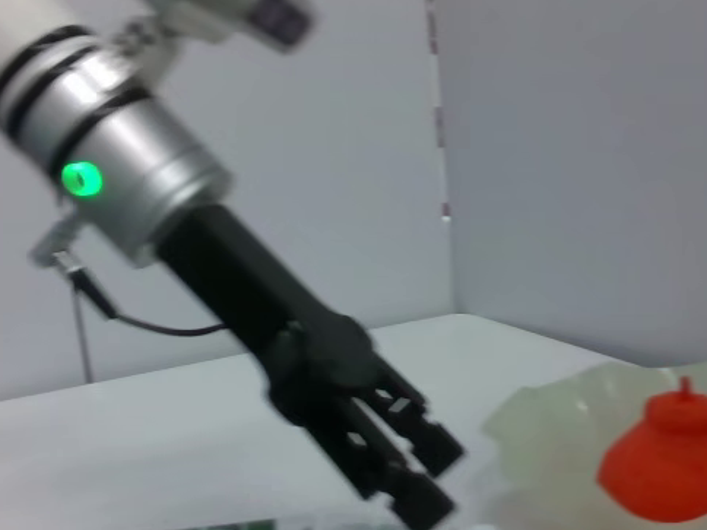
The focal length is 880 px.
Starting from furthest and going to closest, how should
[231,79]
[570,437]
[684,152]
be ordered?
1. [231,79]
2. [684,152]
3. [570,437]

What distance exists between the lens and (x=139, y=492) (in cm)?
55.9

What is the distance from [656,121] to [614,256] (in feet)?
0.40

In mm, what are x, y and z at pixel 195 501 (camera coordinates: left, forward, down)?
(97, 540, 146)

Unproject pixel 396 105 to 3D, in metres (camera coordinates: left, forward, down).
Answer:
(-0.045, 0.931, -0.166)

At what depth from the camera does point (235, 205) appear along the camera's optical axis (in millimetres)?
866

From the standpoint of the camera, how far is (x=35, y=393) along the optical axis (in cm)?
79.7

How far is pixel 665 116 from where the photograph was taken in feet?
2.27

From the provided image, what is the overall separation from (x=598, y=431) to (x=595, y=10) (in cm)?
38.1

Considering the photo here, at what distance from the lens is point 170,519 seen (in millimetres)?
519

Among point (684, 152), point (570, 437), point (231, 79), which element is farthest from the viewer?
point (231, 79)

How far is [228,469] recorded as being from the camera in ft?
1.93

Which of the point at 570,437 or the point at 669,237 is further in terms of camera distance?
the point at 669,237

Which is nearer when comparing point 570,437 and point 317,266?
point 570,437

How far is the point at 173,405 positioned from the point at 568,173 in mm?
401

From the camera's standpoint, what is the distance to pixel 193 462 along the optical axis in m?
0.60

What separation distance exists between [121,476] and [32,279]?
0.27 meters

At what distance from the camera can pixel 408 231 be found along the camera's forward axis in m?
0.96

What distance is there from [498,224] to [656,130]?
0.22 metres

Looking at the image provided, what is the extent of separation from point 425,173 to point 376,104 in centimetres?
9.4

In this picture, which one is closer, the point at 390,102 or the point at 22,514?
the point at 22,514

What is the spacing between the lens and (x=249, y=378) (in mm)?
789

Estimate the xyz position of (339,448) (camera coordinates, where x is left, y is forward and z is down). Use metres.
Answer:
(0.006, 0.349, 0.073)
